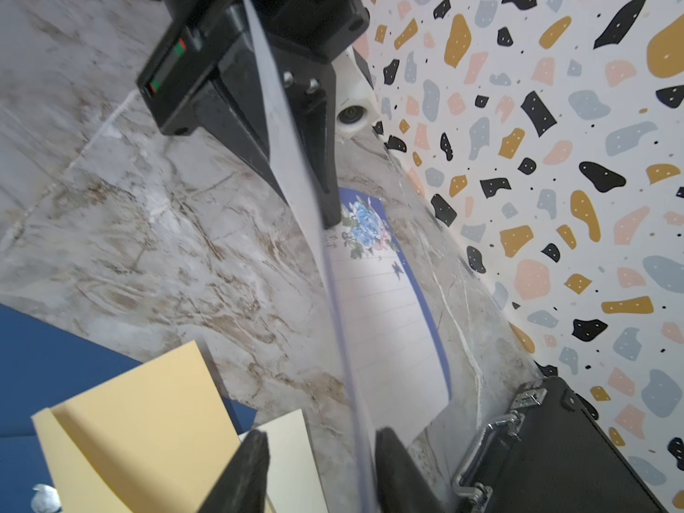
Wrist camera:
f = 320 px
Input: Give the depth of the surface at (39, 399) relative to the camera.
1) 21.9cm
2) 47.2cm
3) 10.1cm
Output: 1
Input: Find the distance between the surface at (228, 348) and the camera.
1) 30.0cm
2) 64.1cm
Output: 1
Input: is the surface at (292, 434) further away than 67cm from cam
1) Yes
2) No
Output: 2
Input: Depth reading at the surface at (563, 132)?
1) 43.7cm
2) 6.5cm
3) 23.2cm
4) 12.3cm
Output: 1
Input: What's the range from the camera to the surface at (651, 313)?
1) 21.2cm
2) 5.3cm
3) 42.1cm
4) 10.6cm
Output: 3
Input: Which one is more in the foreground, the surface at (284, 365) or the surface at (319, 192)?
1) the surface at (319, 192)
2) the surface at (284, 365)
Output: 1
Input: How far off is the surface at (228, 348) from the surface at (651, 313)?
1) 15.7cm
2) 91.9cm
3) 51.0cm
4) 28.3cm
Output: 3
